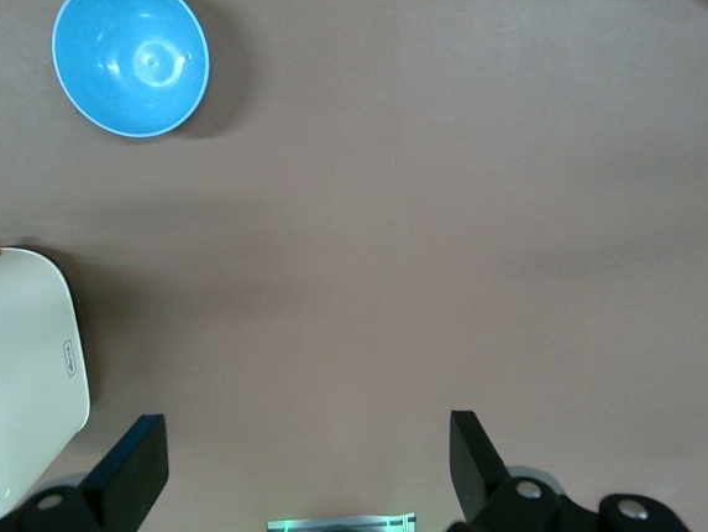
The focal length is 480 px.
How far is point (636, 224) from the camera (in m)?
0.51
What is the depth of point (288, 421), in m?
0.58
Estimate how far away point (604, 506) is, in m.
0.10
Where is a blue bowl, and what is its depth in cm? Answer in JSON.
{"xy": [130, 48], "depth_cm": 45.2}
